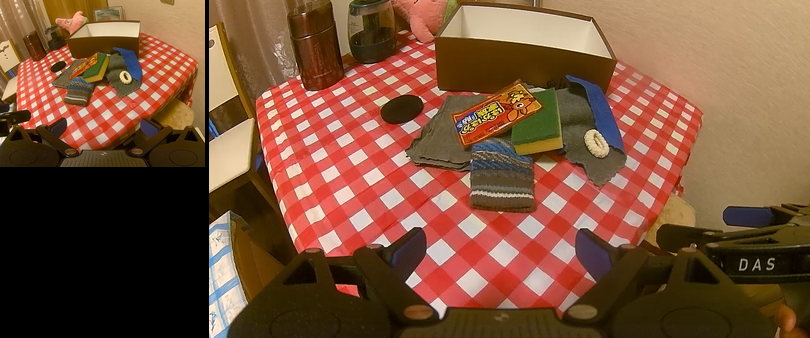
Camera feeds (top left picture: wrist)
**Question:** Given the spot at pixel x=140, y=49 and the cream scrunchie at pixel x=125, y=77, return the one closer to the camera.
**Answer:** cream scrunchie at pixel x=125, y=77

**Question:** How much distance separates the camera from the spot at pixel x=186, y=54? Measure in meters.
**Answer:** 0.47

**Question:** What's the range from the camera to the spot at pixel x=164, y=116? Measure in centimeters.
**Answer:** 48

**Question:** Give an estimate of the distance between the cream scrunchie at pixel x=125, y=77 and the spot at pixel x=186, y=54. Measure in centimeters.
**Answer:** 39

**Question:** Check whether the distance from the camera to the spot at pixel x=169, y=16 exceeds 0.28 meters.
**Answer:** Yes

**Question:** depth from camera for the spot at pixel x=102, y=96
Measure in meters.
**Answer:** 0.38

